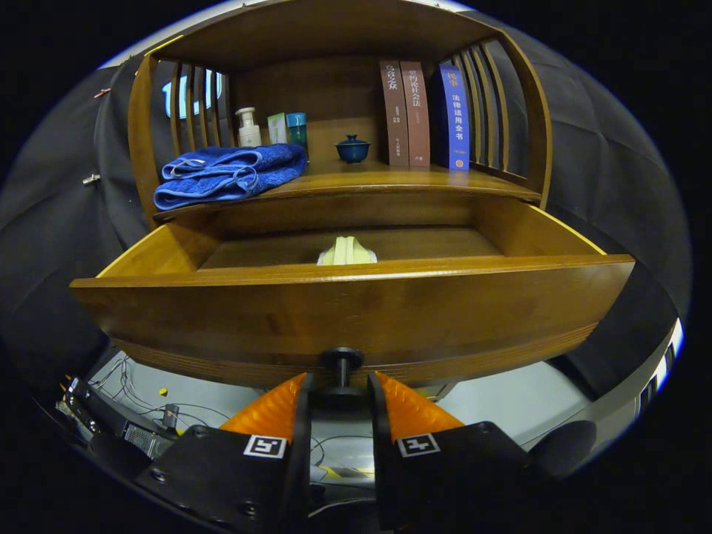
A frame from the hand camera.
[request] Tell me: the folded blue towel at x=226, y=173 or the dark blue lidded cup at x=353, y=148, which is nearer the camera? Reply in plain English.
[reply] The folded blue towel sits closer.
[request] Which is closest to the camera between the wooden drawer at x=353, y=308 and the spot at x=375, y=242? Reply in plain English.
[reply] The wooden drawer at x=353, y=308, it seems.
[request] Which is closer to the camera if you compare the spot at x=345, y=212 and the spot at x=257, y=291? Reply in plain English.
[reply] It's the spot at x=257, y=291.
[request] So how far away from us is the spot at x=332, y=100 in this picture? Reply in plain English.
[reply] 43.8 centimeters.
